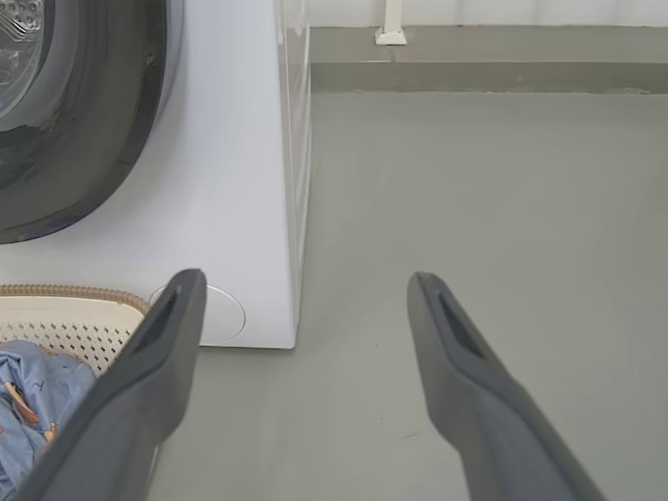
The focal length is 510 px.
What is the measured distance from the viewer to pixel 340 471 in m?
0.51

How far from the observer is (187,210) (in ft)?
1.46

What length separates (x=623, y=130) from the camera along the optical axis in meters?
0.97

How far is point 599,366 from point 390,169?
43.1 centimetres

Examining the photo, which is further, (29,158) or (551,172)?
(551,172)

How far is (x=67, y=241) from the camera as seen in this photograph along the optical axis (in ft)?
1.55

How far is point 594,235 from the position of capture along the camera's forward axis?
0.75 metres

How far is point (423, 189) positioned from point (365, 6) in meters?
0.52

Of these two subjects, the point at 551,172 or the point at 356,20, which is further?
the point at 356,20

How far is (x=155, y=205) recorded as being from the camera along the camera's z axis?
0.44 meters

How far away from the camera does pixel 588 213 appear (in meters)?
0.79

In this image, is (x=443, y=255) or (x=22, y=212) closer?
(x=22, y=212)

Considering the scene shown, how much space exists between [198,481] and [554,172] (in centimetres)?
70.5

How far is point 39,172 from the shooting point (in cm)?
38.2

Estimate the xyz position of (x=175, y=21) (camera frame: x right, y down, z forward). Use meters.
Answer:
(-0.101, -0.146, 0.312)

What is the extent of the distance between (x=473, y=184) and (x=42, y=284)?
634mm

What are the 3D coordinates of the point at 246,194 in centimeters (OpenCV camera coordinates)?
(-7.4, -4.7, 43.3)

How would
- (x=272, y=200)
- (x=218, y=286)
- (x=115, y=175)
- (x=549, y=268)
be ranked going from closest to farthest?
(x=115, y=175), (x=272, y=200), (x=218, y=286), (x=549, y=268)

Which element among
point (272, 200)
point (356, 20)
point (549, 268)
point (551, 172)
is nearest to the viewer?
point (272, 200)

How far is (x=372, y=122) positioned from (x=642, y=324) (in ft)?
1.89

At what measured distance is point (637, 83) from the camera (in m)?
1.08

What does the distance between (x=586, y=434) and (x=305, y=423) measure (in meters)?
0.27

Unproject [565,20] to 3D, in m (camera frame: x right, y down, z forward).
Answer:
(0.532, -0.530, 1.189)
